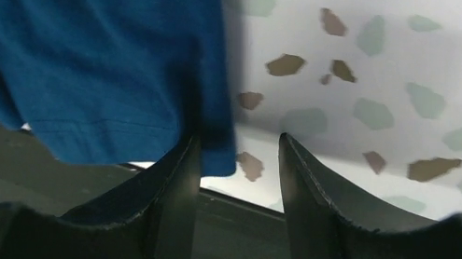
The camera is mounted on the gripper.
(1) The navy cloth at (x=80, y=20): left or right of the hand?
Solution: My answer: left.
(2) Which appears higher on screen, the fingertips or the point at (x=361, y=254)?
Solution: The fingertips are higher in the frame.
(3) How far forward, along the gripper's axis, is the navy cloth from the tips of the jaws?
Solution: 21 millimeters forward.
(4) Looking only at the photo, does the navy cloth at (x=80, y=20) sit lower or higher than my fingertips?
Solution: The navy cloth at (x=80, y=20) is higher in the photo.
